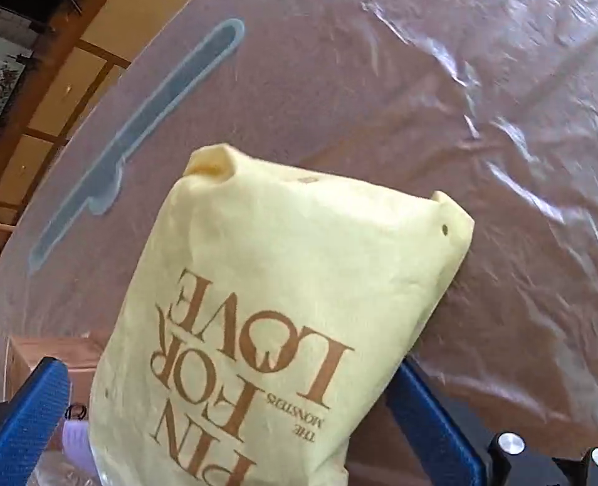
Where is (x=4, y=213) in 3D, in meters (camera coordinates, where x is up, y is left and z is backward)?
(0.165, 1.449, -1.512)

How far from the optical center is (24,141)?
1305mm

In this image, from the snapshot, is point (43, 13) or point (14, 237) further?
point (43, 13)

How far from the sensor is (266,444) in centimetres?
7.9

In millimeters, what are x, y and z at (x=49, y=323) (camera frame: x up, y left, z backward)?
(-59, 181, -237)

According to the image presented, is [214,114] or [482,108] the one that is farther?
[214,114]

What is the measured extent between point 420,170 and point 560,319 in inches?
2.58

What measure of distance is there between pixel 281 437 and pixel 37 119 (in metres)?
1.679

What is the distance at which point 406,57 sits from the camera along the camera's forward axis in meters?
0.131

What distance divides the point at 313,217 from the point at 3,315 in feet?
1.206

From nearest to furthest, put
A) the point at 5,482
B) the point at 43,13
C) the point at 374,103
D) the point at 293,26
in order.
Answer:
the point at 5,482 → the point at 374,103 → the point at 293,26 → the point at 43,13

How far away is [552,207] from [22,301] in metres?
0.366

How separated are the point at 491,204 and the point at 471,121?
2.8cm

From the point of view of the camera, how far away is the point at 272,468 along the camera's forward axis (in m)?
0.077

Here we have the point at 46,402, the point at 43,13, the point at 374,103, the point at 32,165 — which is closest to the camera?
the point at 46,402

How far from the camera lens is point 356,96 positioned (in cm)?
14.0

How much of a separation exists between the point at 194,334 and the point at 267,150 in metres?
0.091

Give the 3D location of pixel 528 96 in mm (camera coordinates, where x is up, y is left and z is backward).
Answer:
(48, -79, -106)

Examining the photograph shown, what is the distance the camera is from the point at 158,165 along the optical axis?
0.194m

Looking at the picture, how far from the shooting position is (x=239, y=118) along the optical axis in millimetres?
169

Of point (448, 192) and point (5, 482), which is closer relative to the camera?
point (5, 482)

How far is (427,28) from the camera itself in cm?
12.8

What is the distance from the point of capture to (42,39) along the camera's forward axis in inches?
51.80
